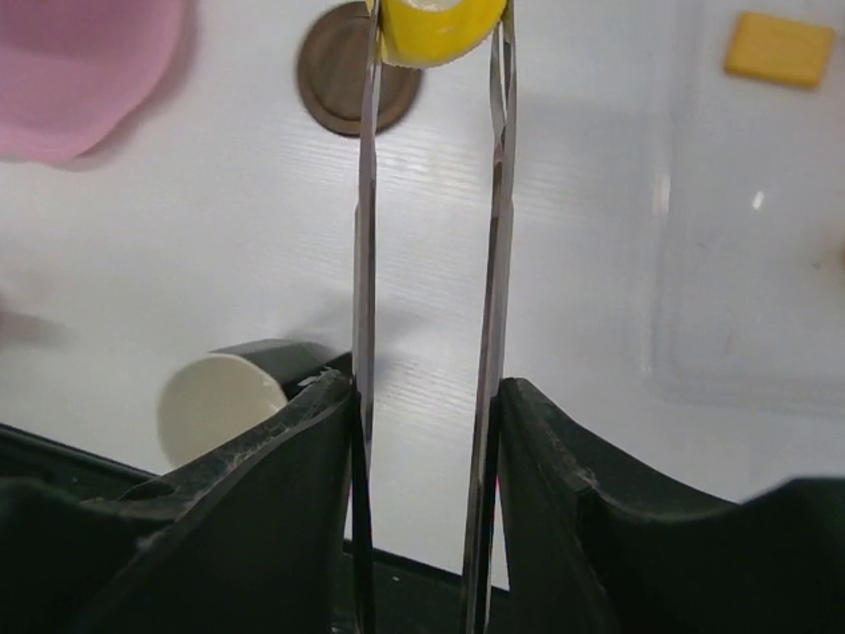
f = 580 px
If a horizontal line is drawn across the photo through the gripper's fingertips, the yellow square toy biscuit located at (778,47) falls above it.
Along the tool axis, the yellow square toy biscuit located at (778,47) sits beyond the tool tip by 26.0 centimetres.
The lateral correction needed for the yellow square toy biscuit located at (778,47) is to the right.
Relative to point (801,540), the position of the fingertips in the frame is higher.
